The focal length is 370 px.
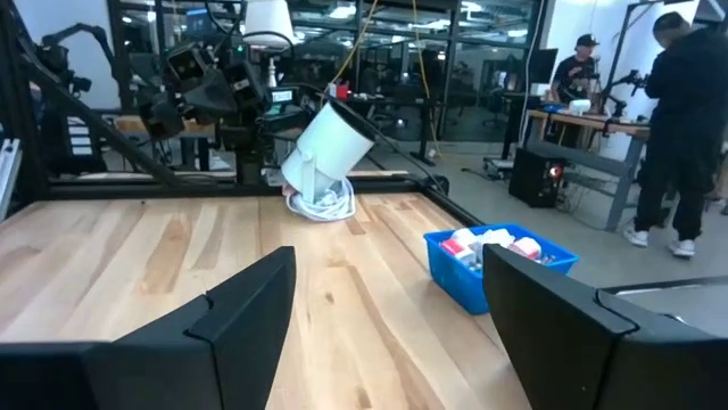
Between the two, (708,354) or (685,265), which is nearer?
(708,354)

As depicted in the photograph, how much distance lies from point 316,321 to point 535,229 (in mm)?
2950

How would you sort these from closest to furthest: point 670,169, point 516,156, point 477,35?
point 670,169 → point 516,156 → point 477,35

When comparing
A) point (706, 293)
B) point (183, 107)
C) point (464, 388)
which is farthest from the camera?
point (706, 293)

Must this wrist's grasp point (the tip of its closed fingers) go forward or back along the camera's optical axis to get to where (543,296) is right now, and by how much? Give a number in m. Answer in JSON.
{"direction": "back", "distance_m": 0.033}

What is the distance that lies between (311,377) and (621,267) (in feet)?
9.09

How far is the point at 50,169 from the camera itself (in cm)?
66.6

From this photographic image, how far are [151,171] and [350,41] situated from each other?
3807mm

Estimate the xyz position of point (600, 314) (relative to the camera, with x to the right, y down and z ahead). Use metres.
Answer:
(0.041, 0.019, 0.064)

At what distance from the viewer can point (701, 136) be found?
2365 millimetres

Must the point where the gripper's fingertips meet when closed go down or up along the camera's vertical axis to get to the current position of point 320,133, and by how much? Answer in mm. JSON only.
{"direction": "up", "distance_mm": 133}

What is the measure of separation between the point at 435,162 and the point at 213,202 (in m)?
4.55

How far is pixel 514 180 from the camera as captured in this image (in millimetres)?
3733

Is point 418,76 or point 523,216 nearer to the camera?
point 523,216

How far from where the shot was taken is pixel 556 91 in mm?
3750

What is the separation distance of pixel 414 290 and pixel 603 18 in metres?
4.64

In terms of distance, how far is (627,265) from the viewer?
2.46 m

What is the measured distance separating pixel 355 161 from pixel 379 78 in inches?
156.88

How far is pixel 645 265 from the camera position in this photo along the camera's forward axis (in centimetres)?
247.6

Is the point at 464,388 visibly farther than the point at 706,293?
No

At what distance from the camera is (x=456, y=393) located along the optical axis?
0.30 meters

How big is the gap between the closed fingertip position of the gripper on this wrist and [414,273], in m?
0.39

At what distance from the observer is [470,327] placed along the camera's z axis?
1.277 feet

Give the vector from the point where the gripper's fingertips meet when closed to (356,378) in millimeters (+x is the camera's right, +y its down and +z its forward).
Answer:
(-15, 130, 205)

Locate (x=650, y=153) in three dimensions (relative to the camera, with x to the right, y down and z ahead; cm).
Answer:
(205.0, -36.0, 261.7)

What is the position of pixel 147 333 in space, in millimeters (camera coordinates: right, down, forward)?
(-36, 21, 61)

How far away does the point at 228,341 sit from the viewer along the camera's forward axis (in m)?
0.07
